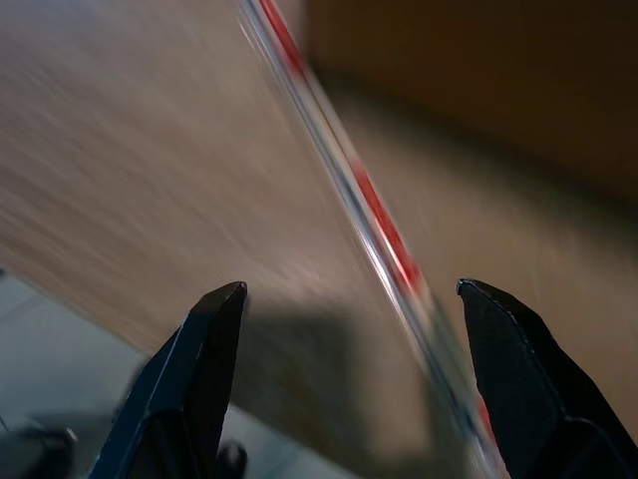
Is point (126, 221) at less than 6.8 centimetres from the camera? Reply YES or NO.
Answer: NO
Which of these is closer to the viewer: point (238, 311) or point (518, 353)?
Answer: Point (518, 353)
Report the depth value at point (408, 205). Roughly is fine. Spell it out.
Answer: Fifteen centimetres
